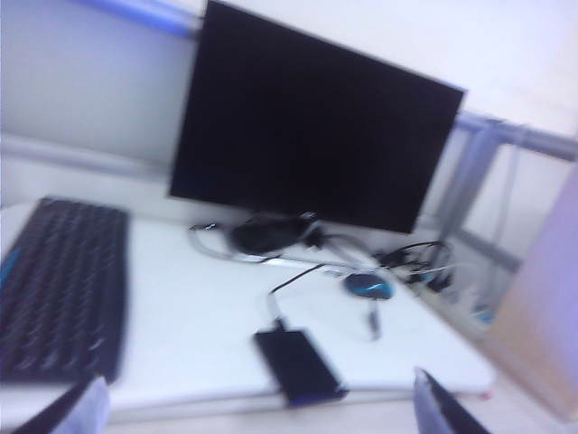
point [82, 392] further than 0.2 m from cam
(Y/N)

N

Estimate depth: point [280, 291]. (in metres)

0.689 m

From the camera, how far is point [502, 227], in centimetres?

98.1 cm

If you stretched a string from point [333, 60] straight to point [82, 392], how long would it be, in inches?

28.4 in

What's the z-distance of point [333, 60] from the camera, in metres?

0.725 m

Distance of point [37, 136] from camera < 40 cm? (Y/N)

N

